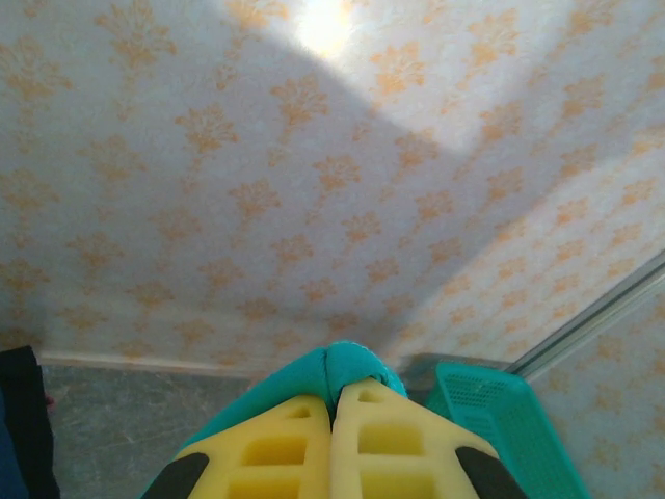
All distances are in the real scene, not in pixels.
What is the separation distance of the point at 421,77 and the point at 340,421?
15.27 inches

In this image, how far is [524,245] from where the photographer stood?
0.61 meters

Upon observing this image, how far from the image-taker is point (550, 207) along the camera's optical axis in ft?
1.84

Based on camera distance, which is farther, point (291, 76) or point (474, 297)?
point (474, 297)

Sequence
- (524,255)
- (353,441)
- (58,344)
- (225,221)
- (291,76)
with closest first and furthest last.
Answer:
(353,441) → (291,76) → (225,221) → (58,344) → (524,255)

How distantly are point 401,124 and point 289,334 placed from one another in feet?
1.22

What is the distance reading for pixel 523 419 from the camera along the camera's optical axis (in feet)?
2.73

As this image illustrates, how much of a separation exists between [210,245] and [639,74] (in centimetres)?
51.3

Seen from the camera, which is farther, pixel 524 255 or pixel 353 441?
pixel 524 255

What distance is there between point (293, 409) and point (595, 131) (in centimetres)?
54.7

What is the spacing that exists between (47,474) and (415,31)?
575 millimetres

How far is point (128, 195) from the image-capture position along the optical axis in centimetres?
41.7

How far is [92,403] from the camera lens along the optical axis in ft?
1.80

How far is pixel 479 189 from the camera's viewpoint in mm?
511

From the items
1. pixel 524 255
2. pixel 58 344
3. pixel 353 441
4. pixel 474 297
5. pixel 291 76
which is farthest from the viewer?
pixel 474 297

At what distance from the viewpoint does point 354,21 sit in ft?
1.13

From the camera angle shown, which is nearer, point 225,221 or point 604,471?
point 225,221

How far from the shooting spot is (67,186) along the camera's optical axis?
395 mm

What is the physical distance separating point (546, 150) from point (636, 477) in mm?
609

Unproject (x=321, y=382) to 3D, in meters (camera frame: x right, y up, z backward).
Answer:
(-0.001, -0.027, -0.084)

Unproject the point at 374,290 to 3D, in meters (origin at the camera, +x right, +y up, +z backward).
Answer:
(0.071, -0.060, -0.613)

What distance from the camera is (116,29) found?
12.34 inches

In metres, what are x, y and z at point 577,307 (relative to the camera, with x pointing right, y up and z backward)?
(0.480, -0.109, -0.779)
